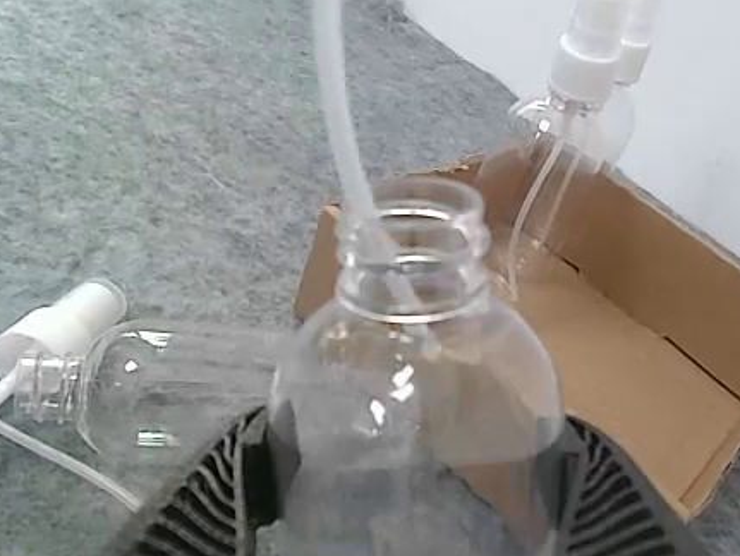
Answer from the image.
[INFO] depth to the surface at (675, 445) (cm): 30.9
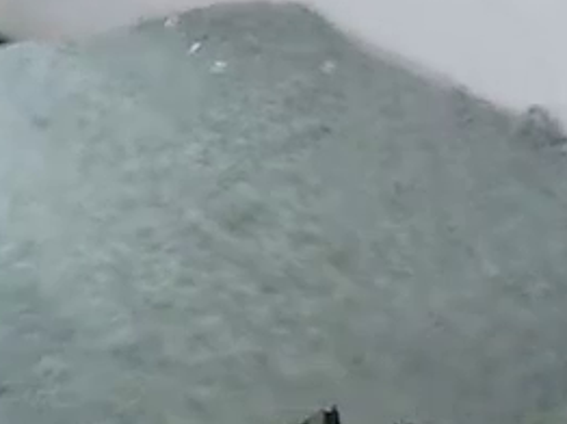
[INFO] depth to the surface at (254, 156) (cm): 51.6
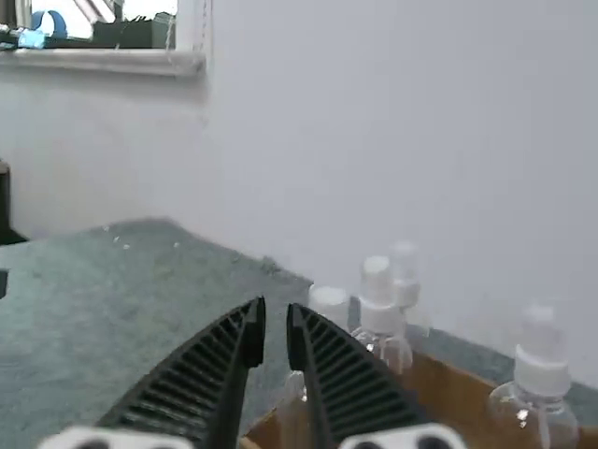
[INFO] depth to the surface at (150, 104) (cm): 66.4
